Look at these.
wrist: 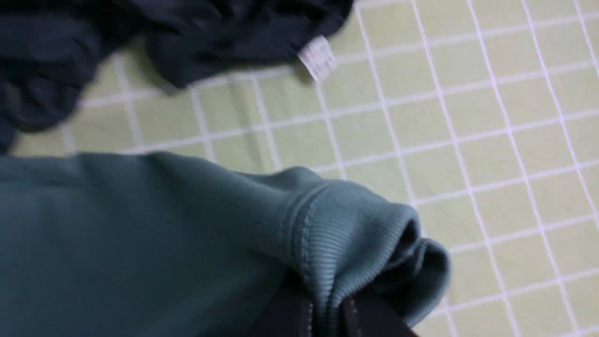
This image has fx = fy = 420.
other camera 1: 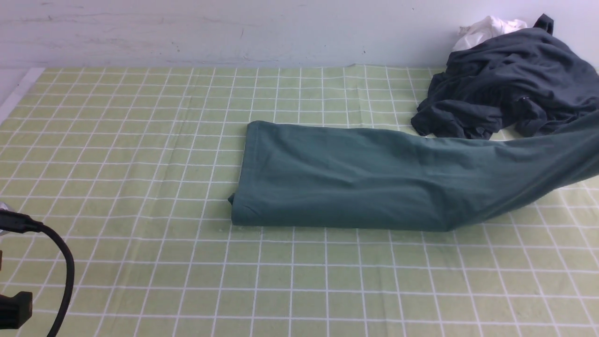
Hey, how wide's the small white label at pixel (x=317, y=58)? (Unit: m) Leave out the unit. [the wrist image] 0.023
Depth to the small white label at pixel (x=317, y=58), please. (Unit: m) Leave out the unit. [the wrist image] 0.311
